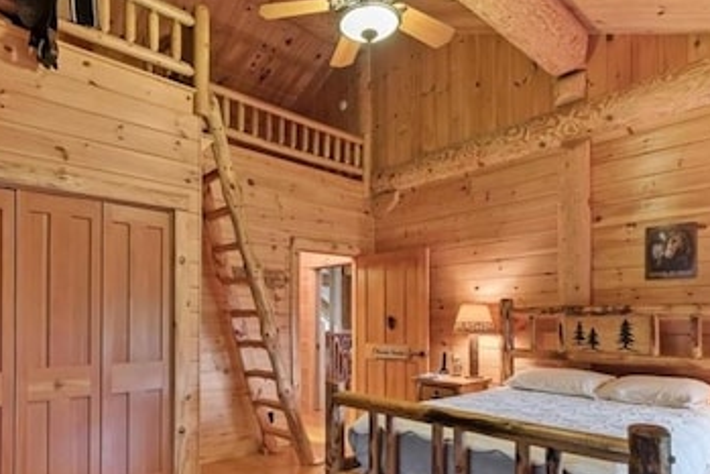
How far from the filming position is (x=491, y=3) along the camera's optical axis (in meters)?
3.31

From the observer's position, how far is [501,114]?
16.2ft

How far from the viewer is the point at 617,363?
376 cm

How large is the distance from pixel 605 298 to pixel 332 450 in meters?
2.48

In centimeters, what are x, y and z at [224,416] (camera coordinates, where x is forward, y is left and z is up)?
(441, 117, -161)

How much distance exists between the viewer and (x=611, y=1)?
3.64m

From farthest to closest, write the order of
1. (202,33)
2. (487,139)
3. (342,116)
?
1. (342,116)
2. (487,139)
3. (202,33)

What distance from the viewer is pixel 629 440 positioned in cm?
176

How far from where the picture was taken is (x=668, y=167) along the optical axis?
3903mm

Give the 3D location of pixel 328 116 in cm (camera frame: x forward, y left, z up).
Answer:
(651, 34, 138)

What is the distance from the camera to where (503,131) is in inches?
190

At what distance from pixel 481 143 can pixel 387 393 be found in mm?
2571

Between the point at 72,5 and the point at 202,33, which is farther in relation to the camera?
the point at 202,33

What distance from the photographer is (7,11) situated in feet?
10.1

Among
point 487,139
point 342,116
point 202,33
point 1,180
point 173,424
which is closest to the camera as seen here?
point 1,180

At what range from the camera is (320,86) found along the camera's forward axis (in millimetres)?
6537

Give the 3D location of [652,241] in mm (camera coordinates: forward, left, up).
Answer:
(3893, -2122, -64)

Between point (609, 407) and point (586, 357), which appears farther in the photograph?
point (586, 357)

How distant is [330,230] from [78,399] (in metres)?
3.05

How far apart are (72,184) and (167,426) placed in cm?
167

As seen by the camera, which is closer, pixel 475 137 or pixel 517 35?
pixel 517 35

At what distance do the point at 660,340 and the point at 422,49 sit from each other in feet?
11.7

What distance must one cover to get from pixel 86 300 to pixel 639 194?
3.90 meters
